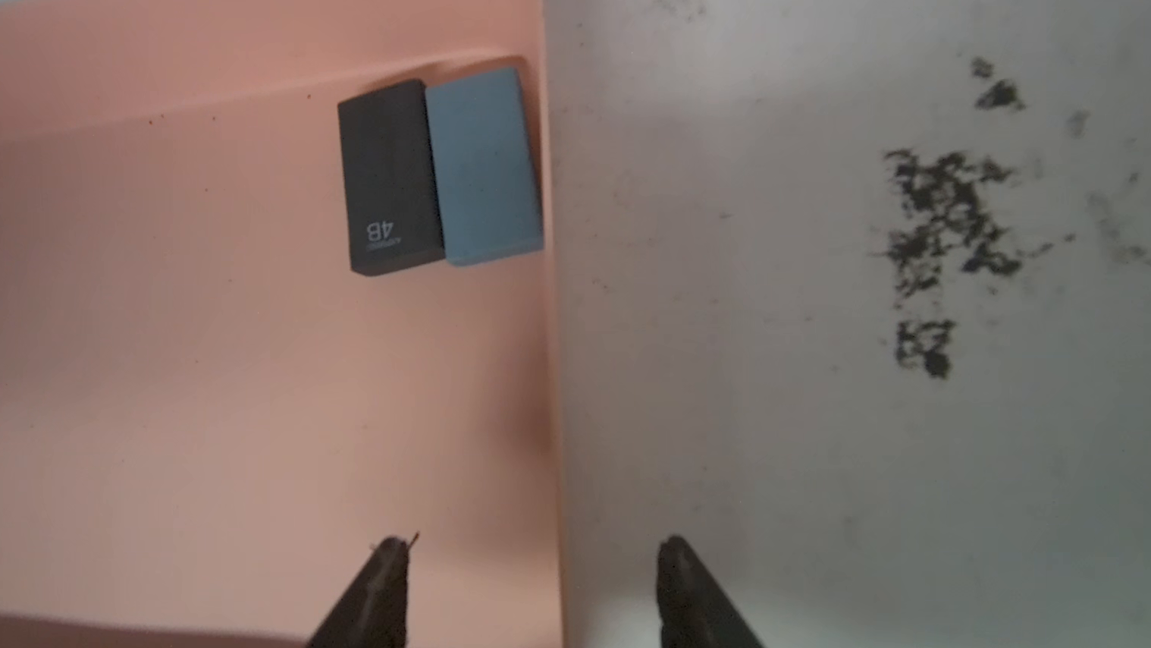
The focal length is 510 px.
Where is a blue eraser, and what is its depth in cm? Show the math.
Position in the image: (473, 106)
Edges: (470, 77), (496, 258)
Size in pixels = √((496 - 470)² + (258 - 77)²) = 183 px
Physical size ≈ 4.5 cm
Depth = focal length × physical size / size in pixels = 510 × 4.5 / 183 = 12.5 cm
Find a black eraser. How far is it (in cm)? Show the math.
Position in the image: (393, 208)
Edges: (377, 90), (399, 269)
Size in pixels = √((399 - 377)² + (269 - 90)²) = 180 px
Physical size ≈ 4.6 cm
Depth = focal length × physical size / size in pixels = 510 × 4.6 / 180 = 13.0 cm
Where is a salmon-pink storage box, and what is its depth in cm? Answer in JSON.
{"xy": [135, 419], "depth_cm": 14.9}
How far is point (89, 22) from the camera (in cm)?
13.5
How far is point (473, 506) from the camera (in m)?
0.124
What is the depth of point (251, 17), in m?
0.134
